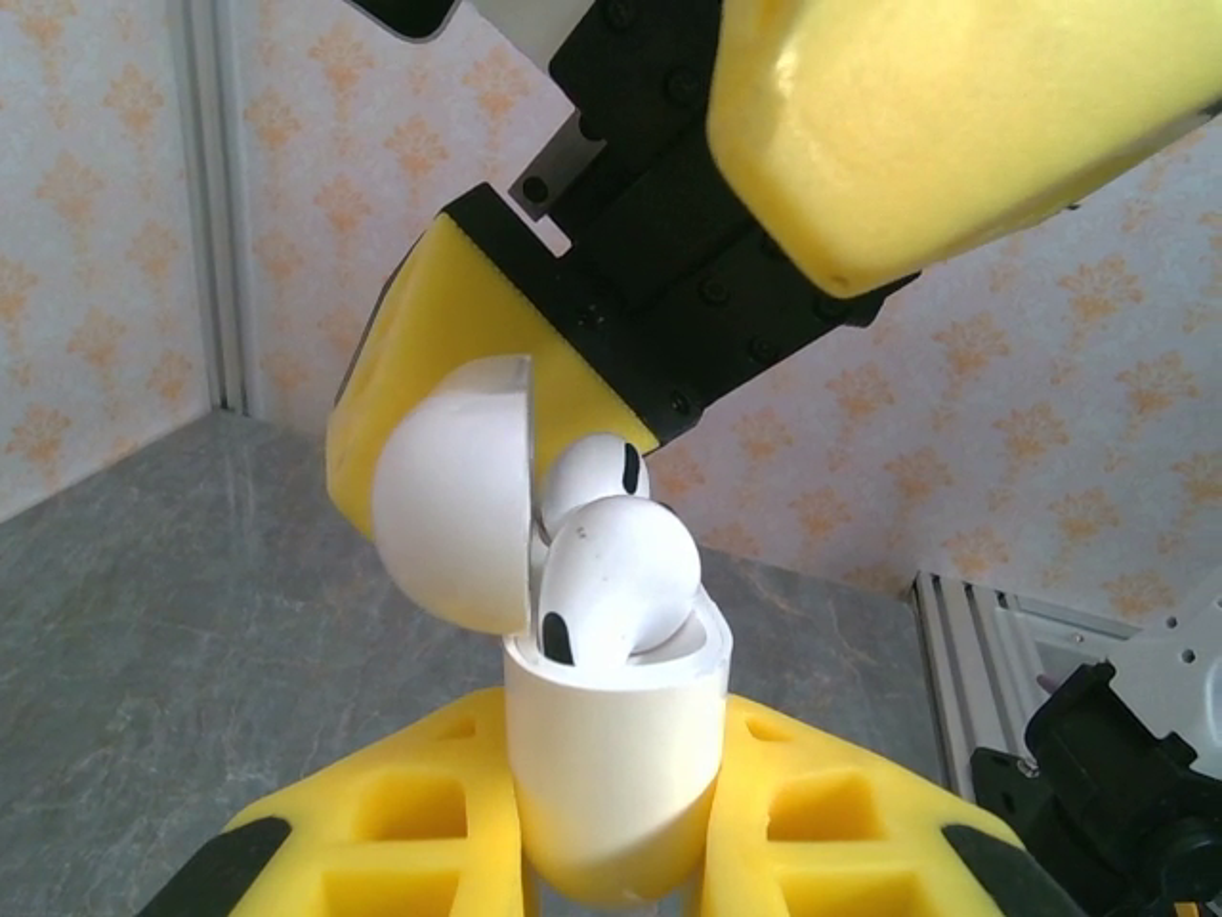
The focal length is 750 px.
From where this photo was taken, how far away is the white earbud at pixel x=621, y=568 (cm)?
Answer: 6.4
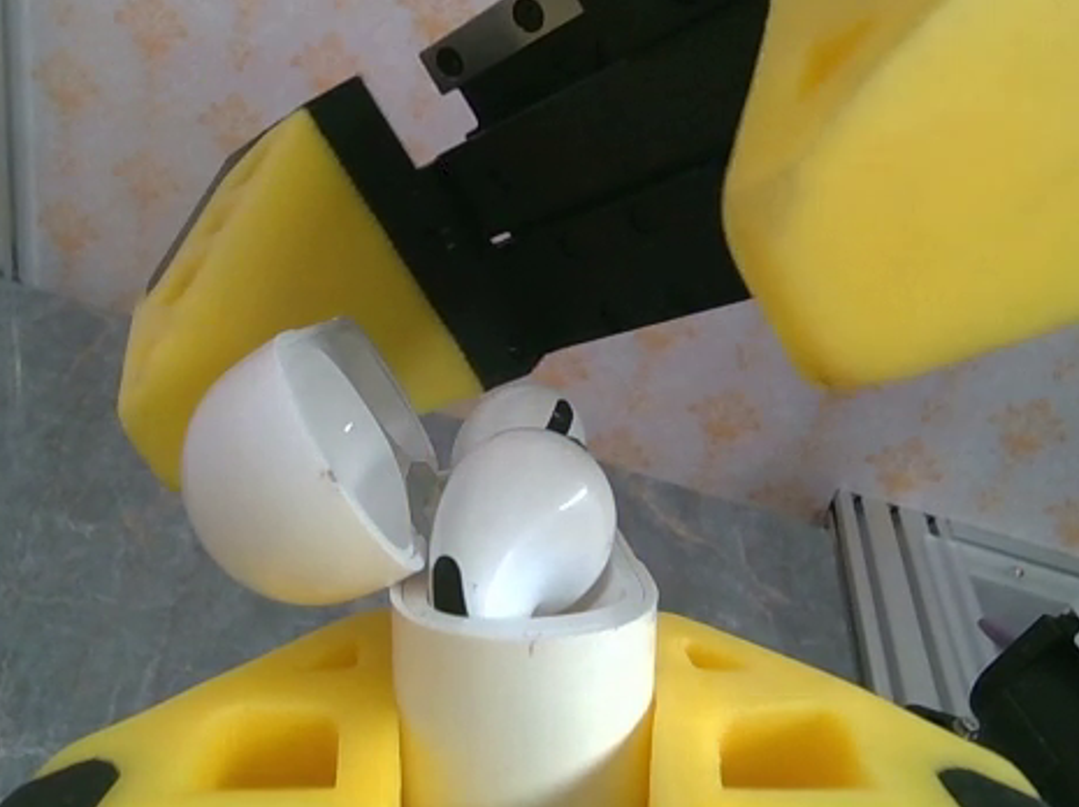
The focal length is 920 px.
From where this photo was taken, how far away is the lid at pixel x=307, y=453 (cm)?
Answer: 6.2
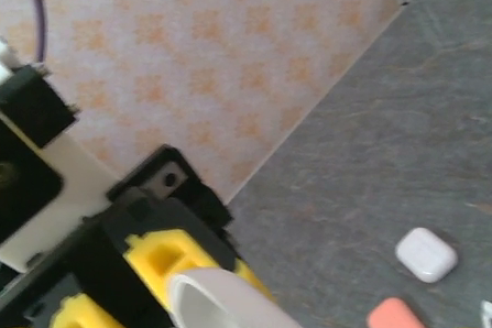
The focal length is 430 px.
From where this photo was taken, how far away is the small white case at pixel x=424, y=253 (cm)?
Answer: 43.8
